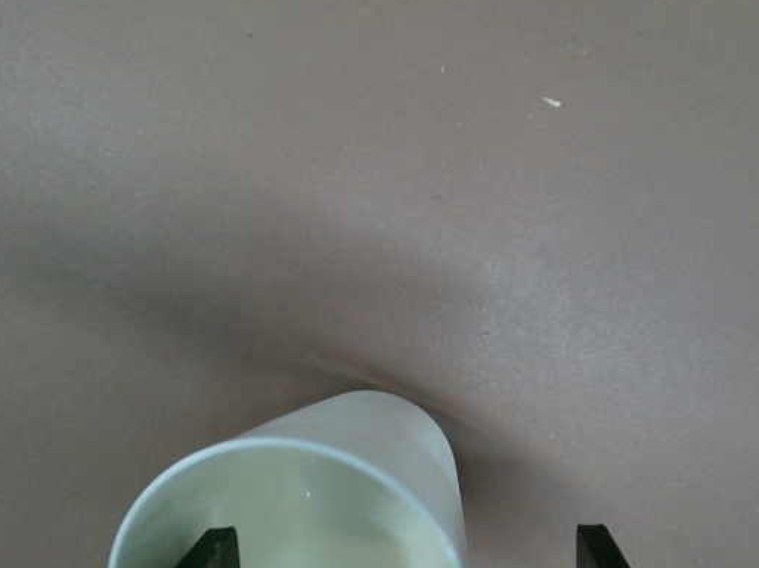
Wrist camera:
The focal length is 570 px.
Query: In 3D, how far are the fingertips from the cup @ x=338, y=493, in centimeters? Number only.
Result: 4.0
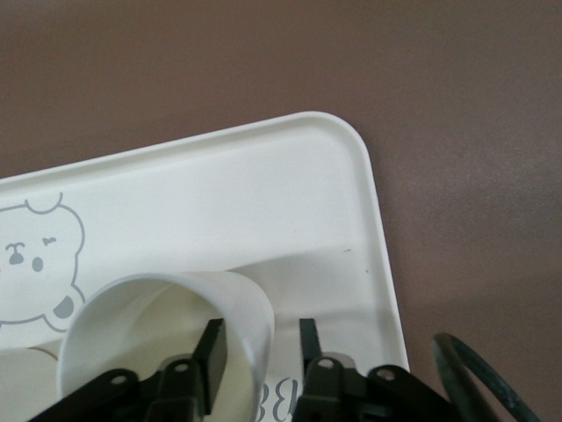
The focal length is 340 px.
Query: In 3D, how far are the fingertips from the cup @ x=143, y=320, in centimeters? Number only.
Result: 6.4
